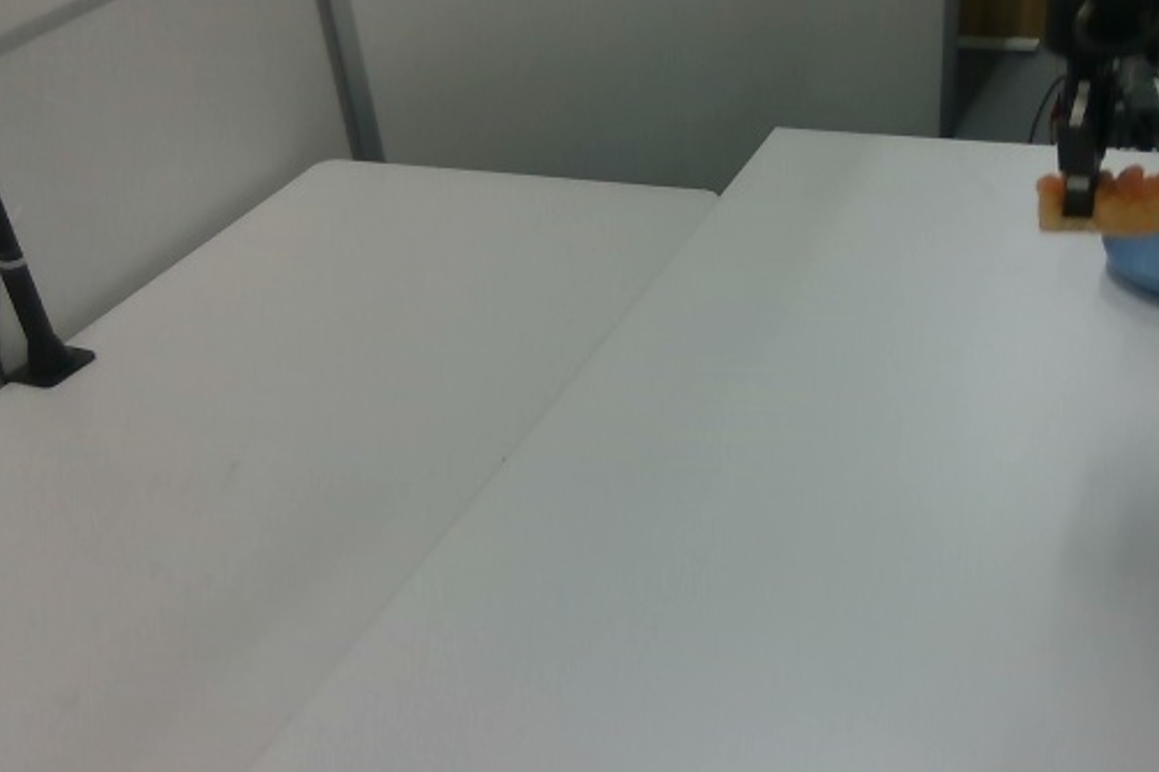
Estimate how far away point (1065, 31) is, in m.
1.023
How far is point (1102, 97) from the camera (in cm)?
105.3
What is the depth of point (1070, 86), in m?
1.038
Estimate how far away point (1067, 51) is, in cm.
102.9
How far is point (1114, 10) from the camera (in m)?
1.003
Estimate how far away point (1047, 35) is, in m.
1.041
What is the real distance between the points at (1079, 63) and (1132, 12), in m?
0.049
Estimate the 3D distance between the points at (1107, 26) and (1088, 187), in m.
0.133
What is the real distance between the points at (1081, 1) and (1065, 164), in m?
0.120
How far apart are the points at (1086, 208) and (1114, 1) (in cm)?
16.5
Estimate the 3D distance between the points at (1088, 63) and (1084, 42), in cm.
1.6
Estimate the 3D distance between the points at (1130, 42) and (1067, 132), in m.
0.075
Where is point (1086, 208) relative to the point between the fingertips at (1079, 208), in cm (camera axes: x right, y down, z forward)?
0.0, 0.4, -1.9
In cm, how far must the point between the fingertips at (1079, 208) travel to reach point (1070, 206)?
2.1
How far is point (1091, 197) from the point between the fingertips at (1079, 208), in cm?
2.2
